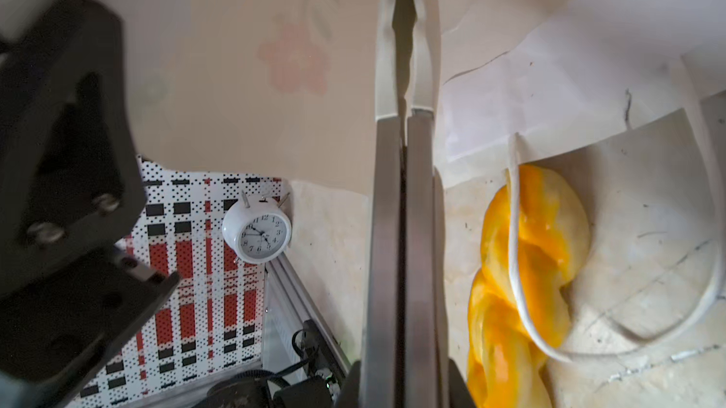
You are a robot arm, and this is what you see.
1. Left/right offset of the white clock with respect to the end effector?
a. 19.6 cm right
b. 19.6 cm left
b. 19.6 cm left
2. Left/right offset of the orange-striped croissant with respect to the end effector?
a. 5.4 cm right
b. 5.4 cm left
a. 5.4 cm right
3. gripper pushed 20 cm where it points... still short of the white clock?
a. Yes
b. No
a. Yes
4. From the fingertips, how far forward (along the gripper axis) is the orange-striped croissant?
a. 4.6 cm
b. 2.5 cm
a. 4.6 cm
